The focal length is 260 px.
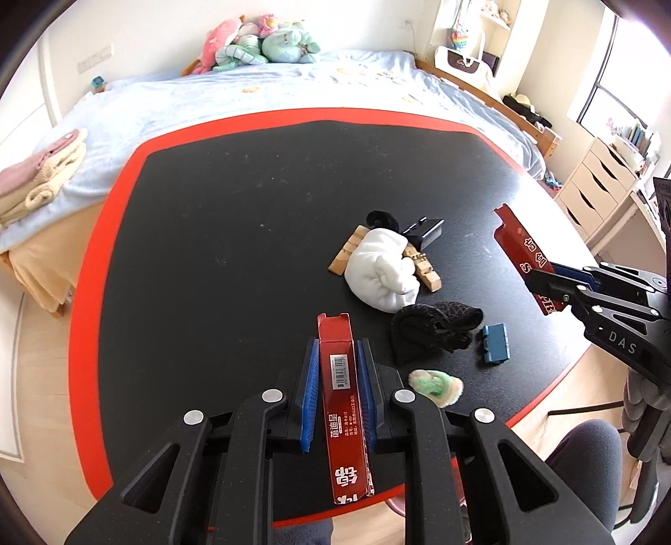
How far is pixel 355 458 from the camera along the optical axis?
9.1 centimetres

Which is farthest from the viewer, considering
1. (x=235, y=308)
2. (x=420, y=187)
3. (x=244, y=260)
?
(x=420, y=187)

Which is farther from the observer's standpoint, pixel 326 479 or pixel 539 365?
pixel 539 365

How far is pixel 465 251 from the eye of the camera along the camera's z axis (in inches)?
9.38

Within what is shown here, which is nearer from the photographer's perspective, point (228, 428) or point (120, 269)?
point (228, 428)

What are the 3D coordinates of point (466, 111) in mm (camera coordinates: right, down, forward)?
(517, -694, 773)

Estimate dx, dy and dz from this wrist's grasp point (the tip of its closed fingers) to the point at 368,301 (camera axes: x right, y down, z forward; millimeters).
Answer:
(22, -22, 51)

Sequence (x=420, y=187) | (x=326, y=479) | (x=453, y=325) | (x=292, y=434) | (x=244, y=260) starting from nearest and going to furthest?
(x=292, y=434), (x=326, y=479), (x=453, y=325), (x=244, y=260), (x=420, y=187)

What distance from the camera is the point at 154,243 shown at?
19.7cm

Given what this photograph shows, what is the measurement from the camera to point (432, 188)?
0.945 feet

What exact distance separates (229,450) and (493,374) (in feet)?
0.64

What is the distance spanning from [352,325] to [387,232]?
79 mm

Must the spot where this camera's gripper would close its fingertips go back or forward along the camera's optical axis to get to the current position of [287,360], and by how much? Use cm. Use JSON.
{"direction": "forward", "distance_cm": 3.2}

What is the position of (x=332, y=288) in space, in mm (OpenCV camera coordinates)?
(-5, 4, 196)

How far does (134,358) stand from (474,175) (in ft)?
1.52

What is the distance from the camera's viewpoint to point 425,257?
22.6cm

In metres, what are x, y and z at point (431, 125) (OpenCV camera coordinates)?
(0.185, -0.315, 0.419)

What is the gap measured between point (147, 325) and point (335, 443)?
163mm

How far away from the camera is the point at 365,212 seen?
0.806 feet

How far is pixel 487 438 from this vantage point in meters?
0.05

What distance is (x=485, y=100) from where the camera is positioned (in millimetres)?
809

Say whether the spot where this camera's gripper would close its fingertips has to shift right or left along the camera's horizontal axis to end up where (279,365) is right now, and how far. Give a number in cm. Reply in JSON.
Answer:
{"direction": "left", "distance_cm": 3.8}

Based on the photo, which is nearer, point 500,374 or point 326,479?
point 326,479

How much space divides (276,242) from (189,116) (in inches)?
22.91

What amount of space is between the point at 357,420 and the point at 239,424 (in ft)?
0.18

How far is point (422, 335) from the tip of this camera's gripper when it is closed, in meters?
0.06

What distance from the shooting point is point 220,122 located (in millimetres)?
333
